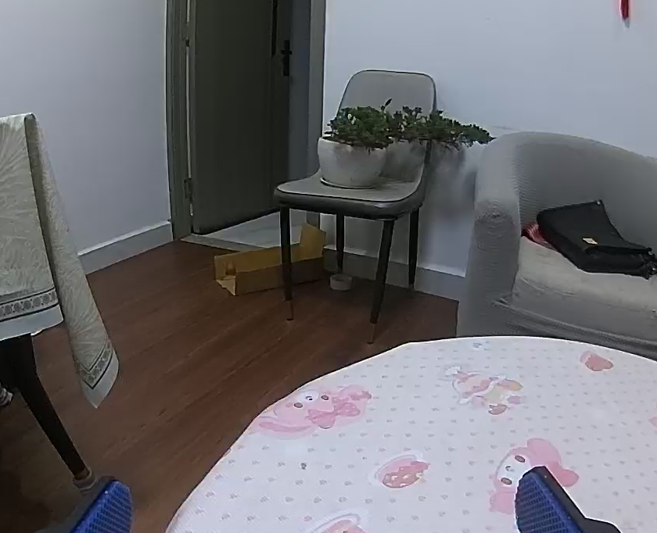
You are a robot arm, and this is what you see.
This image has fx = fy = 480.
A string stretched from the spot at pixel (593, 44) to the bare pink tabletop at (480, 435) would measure 1.53 m.
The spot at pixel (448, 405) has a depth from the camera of 0.30 m.
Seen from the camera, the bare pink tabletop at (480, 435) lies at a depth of 0.27 m.
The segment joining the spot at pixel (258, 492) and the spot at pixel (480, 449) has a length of 0.13 m.
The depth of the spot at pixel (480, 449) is 0.26 m.
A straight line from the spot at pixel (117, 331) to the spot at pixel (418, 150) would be 1.15 m long.
